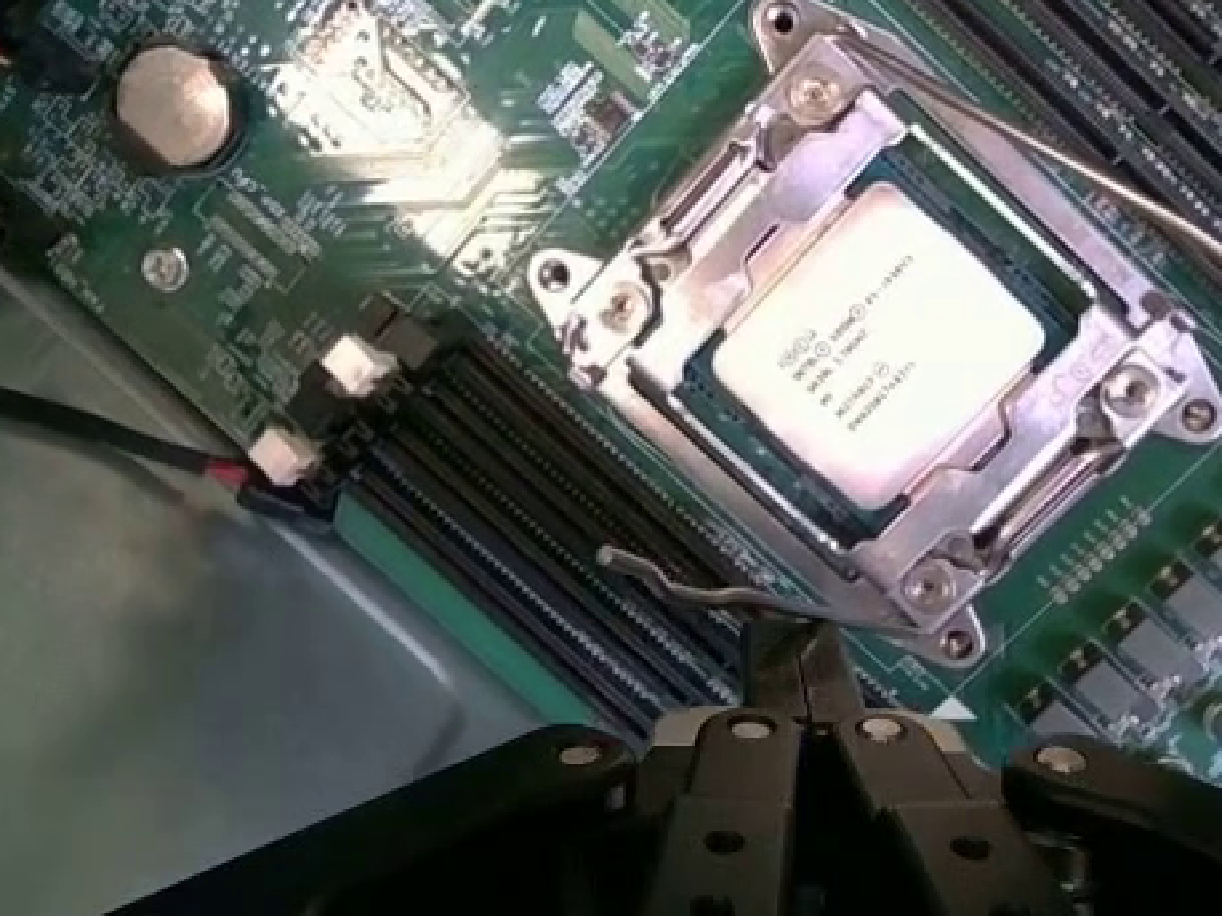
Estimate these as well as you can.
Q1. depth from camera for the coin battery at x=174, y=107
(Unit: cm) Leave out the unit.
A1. 17.3

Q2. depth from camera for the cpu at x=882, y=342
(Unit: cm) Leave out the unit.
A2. 16.6

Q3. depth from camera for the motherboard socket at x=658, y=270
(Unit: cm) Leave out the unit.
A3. 17.3

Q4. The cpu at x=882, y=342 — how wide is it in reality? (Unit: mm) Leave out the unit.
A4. 42

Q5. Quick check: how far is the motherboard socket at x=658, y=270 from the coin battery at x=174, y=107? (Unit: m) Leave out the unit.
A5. 0.085

